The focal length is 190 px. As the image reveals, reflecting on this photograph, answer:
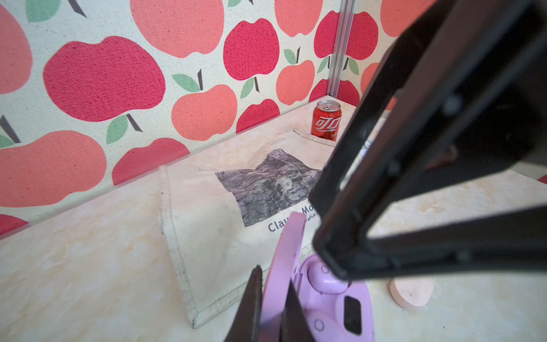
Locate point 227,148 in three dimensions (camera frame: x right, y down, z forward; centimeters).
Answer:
(-11.7, -5.0, 52.9)

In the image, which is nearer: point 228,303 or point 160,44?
point 228,303

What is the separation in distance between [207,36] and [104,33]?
0.195m

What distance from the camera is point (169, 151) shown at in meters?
0.507

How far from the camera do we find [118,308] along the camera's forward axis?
0.265 m

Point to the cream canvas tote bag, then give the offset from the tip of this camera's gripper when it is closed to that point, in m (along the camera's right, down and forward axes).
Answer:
[206,221], offset (-0.083, 0.016, 0.155)

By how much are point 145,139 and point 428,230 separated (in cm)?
53.5

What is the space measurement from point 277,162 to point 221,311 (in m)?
0.247

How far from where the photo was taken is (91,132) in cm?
39.0

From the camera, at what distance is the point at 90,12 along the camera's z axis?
32.1 centimetres

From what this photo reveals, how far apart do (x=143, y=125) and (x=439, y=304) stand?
61.8 cm

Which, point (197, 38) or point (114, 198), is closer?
point (114, 198)

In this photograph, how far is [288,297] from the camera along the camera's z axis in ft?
0.240

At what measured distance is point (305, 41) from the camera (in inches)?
24.85

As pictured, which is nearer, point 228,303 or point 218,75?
point 228,303

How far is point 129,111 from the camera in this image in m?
0.416

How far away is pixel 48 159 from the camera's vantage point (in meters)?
0.367

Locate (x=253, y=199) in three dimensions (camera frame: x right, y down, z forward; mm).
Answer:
(-25, 44, 288)
